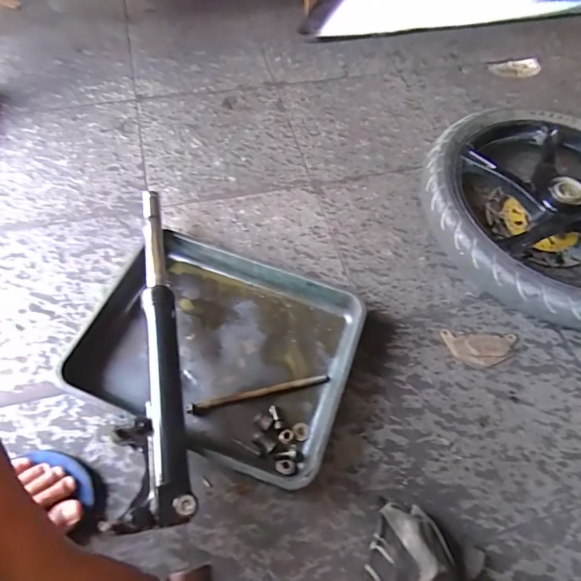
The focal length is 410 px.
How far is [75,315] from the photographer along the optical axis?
0.603 metres

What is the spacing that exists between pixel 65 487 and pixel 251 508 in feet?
0.716

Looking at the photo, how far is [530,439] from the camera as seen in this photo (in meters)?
0.558

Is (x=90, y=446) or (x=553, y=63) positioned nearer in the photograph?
(x=90, y=446)

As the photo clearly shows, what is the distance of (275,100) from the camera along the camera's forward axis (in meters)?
0.866

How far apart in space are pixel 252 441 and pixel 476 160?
585 millimetres

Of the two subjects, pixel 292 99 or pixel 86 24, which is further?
pixel 86 24

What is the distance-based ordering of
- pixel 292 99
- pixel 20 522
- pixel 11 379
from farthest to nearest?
pixel 292 99, pixel 11 379, pixel 20 522

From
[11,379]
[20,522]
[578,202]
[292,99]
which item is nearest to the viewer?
[20,522]

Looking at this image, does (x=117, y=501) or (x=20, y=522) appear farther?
(x=117, y=501)

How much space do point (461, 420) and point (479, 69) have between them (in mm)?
825

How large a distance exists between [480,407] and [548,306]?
173 millimetres

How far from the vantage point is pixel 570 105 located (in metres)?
0.897

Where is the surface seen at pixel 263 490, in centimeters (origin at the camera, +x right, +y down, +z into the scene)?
(-3.3, 24.8, 51.0)

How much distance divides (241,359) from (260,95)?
1.925 ft

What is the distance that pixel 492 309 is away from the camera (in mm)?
653

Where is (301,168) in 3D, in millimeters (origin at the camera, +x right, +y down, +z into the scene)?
(20, -230, 777)

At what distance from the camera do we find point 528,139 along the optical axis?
77.7cm

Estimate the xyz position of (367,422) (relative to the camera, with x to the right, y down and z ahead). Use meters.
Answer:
(0.104, 0.179, 0.556)

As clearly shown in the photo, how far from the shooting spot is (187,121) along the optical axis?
826mm

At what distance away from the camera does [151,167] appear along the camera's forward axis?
75.8cm

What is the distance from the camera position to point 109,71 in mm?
880

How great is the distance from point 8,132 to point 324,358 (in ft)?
2.392
